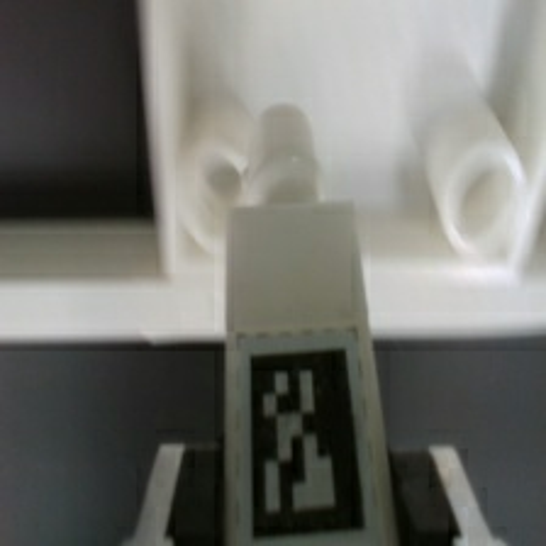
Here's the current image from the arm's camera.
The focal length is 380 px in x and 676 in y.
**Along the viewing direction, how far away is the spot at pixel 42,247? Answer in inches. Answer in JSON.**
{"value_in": 7.4}

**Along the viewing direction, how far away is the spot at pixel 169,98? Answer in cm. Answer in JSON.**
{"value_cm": 17.1}

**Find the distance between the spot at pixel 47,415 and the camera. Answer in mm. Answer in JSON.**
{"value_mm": 258}

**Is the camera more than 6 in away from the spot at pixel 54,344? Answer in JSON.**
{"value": true}

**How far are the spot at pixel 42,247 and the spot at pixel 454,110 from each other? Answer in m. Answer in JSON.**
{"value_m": 0.200}

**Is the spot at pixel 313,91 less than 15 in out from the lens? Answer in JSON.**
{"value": true}

